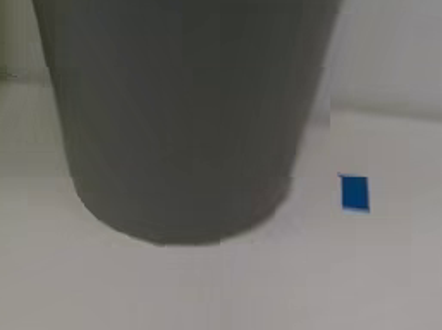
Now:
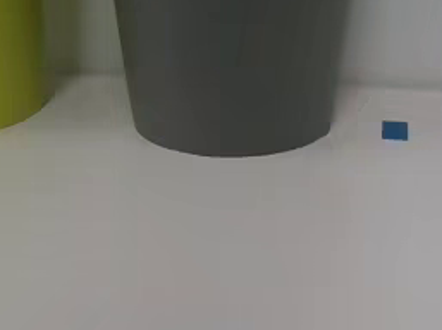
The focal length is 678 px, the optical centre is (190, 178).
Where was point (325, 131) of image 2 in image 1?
[282, 195]
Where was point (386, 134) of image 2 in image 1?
[346, 200]
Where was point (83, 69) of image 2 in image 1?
[3, 73]
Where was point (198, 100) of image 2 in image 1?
[150, 195]
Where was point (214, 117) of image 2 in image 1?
[167, 210]
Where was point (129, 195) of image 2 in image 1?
[80, 316]
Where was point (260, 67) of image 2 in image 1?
[220, 167]
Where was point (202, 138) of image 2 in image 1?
[153, 226]
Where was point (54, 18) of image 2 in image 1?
out of view
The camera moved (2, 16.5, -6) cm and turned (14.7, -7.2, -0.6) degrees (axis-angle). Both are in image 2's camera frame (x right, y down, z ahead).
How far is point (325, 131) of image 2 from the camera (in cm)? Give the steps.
Same point in image 1: (282, 195)
Lens distortion: small
Without the rotation = (282, 195) rotated by (-14.7, 7.2, 0.6) degrees = (376, 379)
Disparity in y = 379 - 131 = 248 px
Pixels from centre = 379 - 178 = 201 px
Depth = (focal length * move down - pixels from centre * move ahead) / disparity = (678 * 16.5 - 201 * (-6)) / 248 = (11187 - (-1206)) / 248 = 12393 / 248 = 50.0 cm
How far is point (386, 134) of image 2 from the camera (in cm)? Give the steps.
Same point in image 1: (346, 200)
Lens distortion: small
Without the rotation = (346, 200) rotated by (-14.7, 7.2, 0.6) degrees = (447, 387)
Disparity in y = 387 - 134 = 253 px
Pixels from centre = 387 - 178 = 209 px
Depth = (focal length * move down - pixels from centre * move ahead) / disparity = (678 * 16.5 - 209 * (-6)) / 253 = (11187 - (-1254)) / 253 = 12441 / 253 = 49.2 cm
